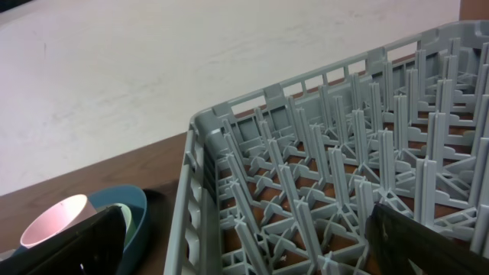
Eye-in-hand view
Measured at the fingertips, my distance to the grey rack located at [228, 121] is 34.9 cm.
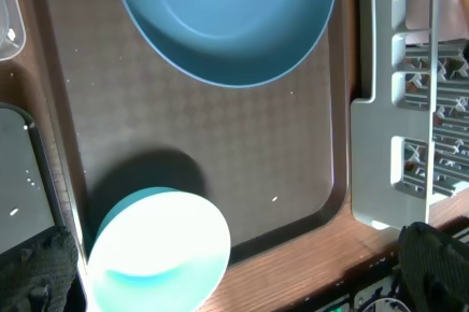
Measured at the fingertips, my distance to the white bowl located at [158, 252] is 26.8 cm.
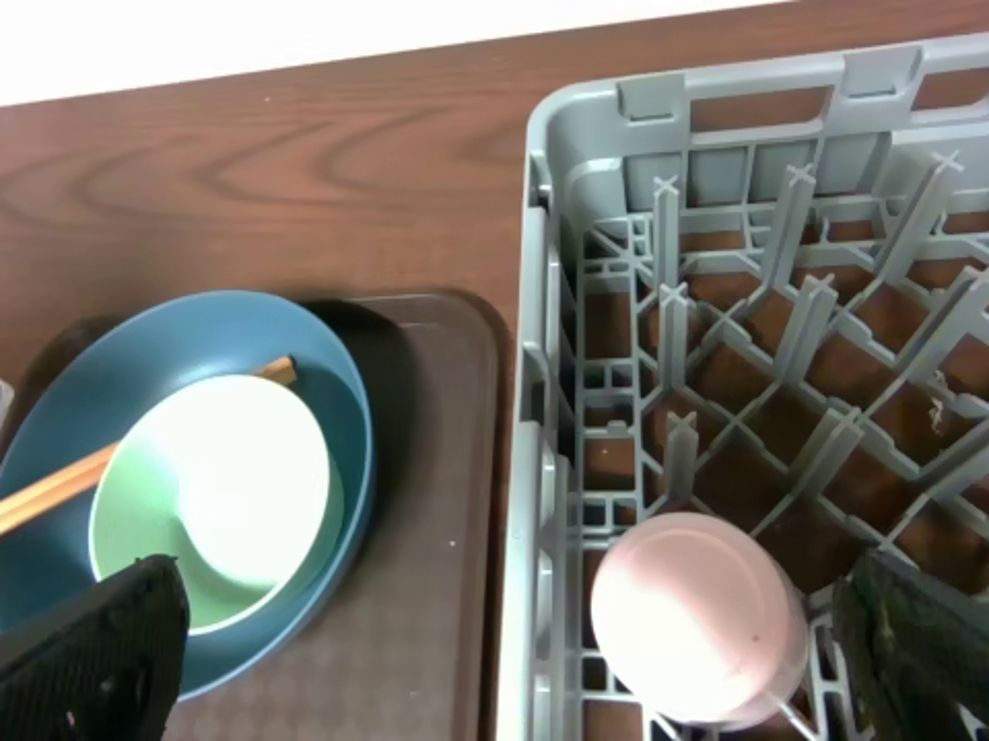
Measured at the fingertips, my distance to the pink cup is 12.1 cm.
